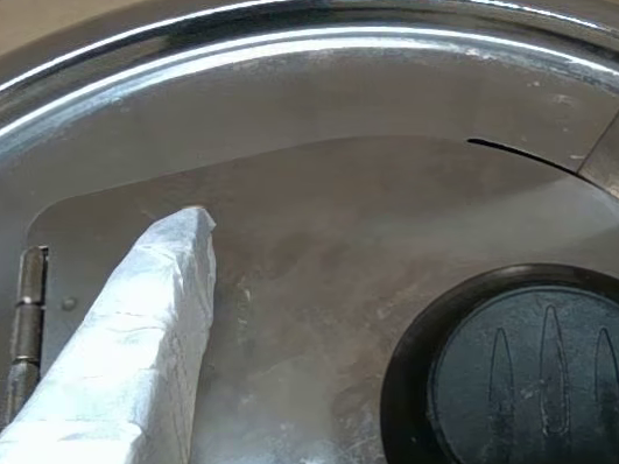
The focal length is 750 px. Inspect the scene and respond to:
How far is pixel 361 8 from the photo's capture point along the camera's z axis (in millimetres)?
172

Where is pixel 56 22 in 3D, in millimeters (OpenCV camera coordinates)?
(-57, -48, 181)

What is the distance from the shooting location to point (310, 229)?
14.0cm

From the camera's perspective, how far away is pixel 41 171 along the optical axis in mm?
161

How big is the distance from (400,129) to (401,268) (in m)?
0.034

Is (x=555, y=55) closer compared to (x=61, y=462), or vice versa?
(x=61, y=462)

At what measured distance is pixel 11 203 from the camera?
15.7 centimetres

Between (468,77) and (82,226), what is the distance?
0.085 metres

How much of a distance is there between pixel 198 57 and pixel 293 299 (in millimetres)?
68

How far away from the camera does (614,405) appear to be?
87mm

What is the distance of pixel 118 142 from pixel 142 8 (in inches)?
1.45

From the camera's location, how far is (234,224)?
0.472 feet

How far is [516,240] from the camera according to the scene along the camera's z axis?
133mm

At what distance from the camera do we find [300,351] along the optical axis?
0.127 m

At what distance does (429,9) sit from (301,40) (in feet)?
0.098

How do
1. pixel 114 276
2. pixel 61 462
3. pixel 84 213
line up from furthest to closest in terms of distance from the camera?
pixel 84 213, pixel 114 276, pixel 61 462

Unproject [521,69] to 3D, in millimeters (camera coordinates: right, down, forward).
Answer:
(46, -35, 160)

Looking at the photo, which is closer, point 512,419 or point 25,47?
point 512,419

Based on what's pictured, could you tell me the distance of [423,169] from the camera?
14.4 cm

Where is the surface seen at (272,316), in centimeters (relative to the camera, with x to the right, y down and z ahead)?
(-0.6, 1.5, 13.2)

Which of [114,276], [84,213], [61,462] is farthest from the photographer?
[84,213]

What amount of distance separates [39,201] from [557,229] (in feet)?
0.334
